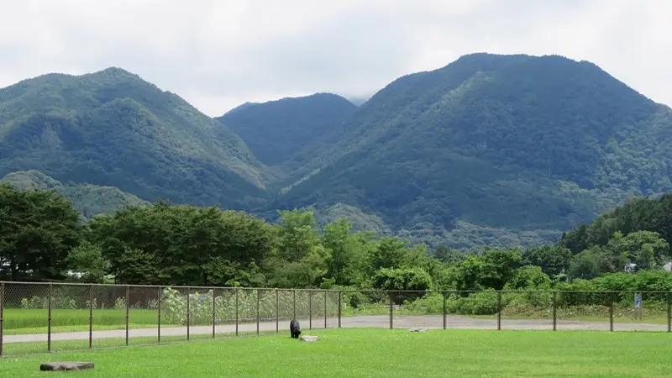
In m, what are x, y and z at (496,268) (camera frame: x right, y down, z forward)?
(14.78, 7.29, 73.75)

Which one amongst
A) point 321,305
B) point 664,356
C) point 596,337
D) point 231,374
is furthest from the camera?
point 321,305

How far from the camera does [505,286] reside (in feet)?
239

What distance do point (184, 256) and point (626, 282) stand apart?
131 feet

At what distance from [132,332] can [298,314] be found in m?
15.6

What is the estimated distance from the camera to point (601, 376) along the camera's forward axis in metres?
19.9

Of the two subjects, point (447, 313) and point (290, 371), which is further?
point (447, 313)

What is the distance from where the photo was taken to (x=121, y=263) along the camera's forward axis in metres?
72.6

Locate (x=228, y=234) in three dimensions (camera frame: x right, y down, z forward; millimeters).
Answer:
(-10325, 4413, 77375)

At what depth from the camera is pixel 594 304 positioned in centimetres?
5609

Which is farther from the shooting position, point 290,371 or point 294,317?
point 294,317

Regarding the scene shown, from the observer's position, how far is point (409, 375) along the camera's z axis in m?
20.0

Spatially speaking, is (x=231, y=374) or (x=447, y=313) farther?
(x=447, y=313)

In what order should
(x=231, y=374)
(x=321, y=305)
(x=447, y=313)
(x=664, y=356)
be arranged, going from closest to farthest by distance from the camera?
(x=231, y=374), (x=664, y=356), (x=321, y=305), (x=447, y=313)

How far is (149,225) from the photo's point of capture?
255 ft

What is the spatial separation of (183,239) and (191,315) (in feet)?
114

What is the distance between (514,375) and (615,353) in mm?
8841

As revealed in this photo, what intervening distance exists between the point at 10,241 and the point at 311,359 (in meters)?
55.2

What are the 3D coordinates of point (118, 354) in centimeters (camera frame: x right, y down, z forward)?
(-668, 509, 2461)

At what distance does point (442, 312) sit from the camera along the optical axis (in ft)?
209

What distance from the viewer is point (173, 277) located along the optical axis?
75000 millimetres

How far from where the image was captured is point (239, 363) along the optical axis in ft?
75.1

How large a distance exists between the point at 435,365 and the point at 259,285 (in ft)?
170
